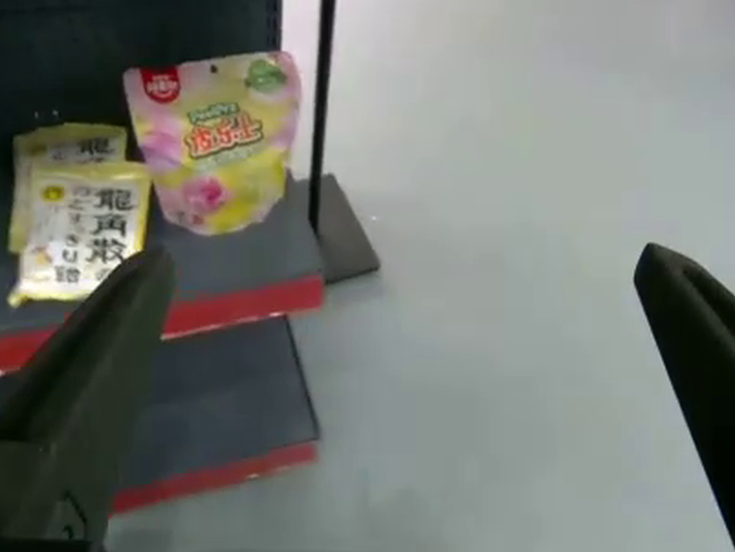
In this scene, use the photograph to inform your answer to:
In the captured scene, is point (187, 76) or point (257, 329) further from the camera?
point (257, 329)

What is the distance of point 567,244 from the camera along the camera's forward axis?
4.942ft

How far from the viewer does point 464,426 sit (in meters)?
1.182

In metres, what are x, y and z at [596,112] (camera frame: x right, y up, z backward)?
(0.680, 0.482, -1.803)

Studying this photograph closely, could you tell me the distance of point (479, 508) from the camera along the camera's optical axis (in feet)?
3.636

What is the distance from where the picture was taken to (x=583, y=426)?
4.045 feet

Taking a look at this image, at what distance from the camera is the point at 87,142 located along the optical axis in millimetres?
747

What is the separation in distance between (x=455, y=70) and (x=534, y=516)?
1.244 metres

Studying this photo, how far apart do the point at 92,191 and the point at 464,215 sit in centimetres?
97.8

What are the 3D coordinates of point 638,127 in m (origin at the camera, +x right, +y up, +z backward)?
(0.806, 0.439, -1.805)

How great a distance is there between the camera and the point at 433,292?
1.347 meters

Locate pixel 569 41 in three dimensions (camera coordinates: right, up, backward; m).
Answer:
(0.650, 0.753, -1.958)

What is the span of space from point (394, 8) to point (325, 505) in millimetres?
1500

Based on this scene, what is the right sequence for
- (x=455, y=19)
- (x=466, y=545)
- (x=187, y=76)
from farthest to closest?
(x=455, y=19) → (x=466, y=545) → (x=187, y=76)

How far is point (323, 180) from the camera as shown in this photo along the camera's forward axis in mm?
1426

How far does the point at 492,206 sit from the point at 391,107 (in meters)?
0.401

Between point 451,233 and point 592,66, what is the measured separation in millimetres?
878

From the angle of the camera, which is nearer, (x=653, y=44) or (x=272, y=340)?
(x=272, y=340)

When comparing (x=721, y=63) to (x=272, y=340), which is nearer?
(x=272, y=340)

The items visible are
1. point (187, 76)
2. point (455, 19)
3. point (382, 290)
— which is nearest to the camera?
point (187, 76)

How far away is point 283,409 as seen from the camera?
3.431 ft

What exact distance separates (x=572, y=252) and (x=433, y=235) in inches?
14.00

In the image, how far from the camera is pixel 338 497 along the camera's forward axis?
1.065m
